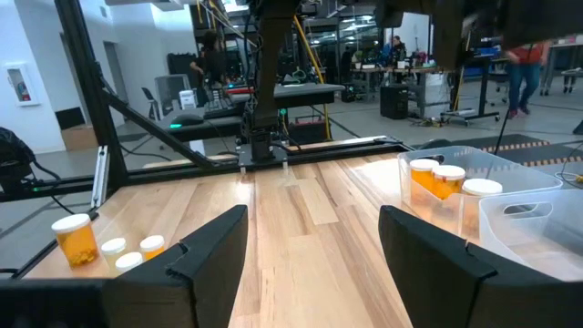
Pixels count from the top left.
sideways offset of the white round cap at (69, 223) from fingertips: 323 mm left
the white round cap at (69, 223) ahead of fingertips along the tool axis: 258 mm
